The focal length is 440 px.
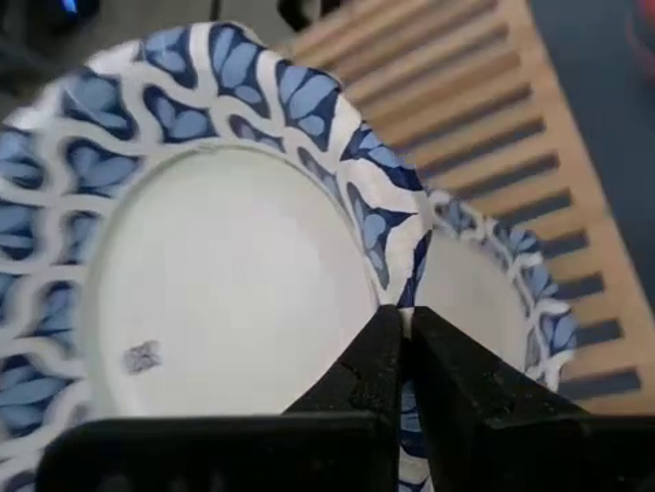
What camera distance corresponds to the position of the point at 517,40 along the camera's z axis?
322 mm

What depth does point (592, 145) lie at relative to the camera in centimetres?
42.6

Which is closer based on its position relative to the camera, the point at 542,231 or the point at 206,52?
the point at 206,52

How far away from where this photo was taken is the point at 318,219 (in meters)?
0.144

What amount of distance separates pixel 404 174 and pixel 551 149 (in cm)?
21.8

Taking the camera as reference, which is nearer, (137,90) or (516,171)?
(137,90)

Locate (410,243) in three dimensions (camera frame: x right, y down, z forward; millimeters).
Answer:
(21, 0, 110)

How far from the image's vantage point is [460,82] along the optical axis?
33.6cm

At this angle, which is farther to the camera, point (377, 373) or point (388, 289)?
point (388, 289)

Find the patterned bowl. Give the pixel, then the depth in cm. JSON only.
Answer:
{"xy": [184, 260], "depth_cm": 16.6}

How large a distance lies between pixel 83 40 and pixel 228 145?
10.838ft

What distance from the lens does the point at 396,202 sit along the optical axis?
113 millimetres

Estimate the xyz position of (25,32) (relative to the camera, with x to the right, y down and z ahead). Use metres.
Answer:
(-1.909, -1.354, 2.964)

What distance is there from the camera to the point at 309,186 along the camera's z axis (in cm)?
14.5

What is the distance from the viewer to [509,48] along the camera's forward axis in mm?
323

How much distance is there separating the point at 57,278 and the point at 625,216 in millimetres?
444

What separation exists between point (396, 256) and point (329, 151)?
0.038m

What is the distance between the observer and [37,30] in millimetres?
2986
